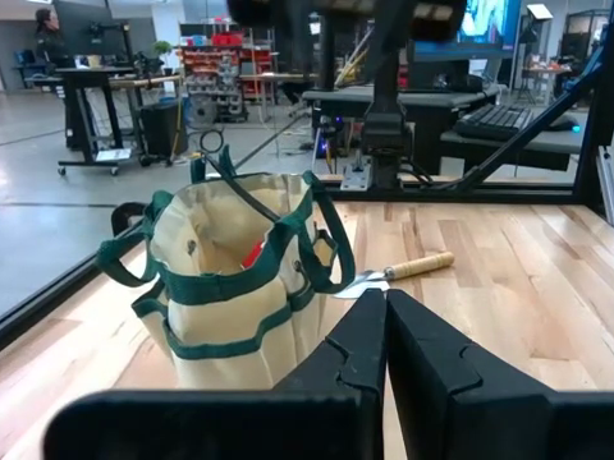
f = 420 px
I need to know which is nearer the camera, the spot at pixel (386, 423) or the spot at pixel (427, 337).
the spot at pixel (427, 337)
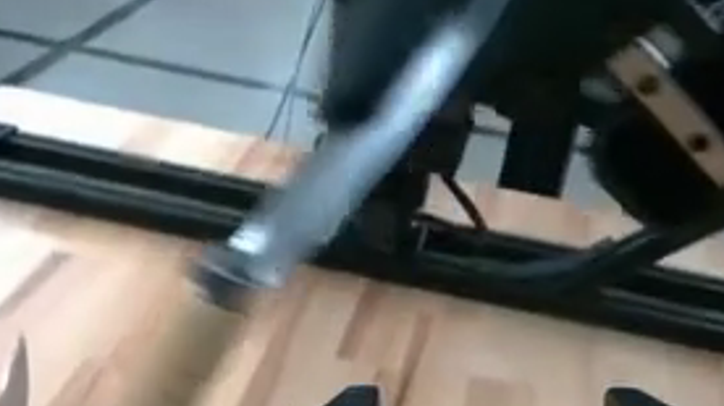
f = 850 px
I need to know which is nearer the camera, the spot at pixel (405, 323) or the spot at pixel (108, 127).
the spot at pixel (405, 323)
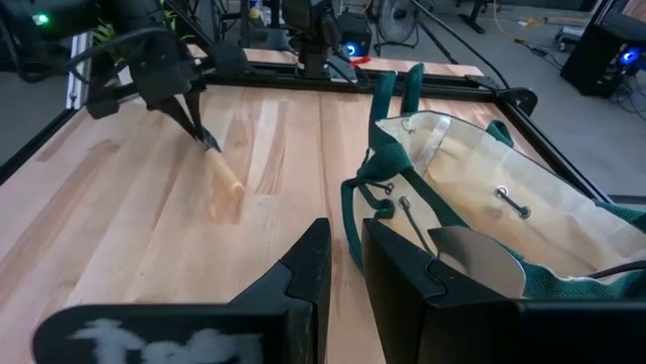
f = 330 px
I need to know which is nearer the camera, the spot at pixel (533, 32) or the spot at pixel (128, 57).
the spot at pixel (128, 57)
